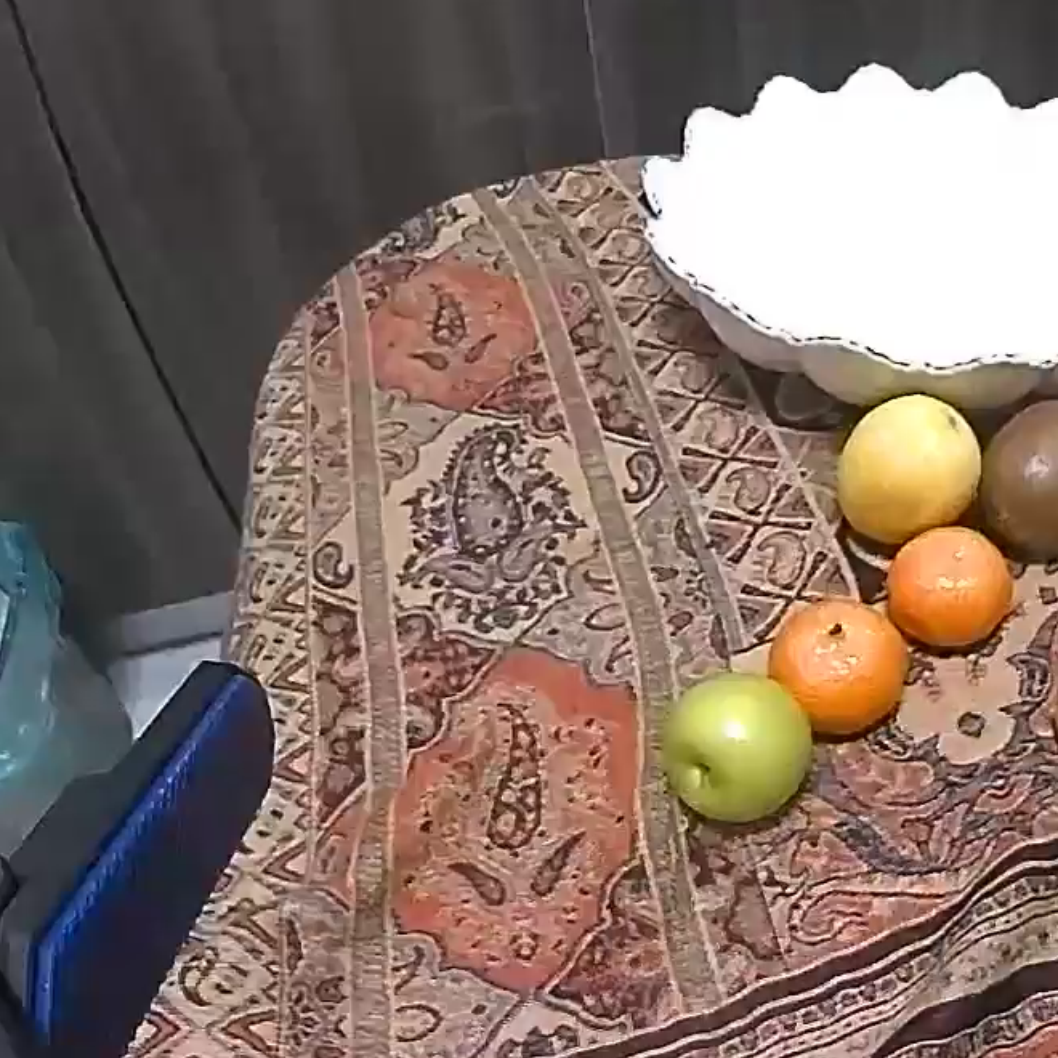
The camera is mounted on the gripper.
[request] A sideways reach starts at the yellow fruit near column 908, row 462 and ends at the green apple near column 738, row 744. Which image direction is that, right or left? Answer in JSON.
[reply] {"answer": "left"}
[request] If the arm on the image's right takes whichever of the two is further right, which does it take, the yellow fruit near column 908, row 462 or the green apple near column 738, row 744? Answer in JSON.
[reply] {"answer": "the yellow fruit"}
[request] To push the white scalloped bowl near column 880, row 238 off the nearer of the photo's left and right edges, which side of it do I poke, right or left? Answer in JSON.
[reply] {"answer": "left"}
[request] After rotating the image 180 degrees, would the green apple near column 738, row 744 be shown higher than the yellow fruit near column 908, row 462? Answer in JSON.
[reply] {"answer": "yes"}
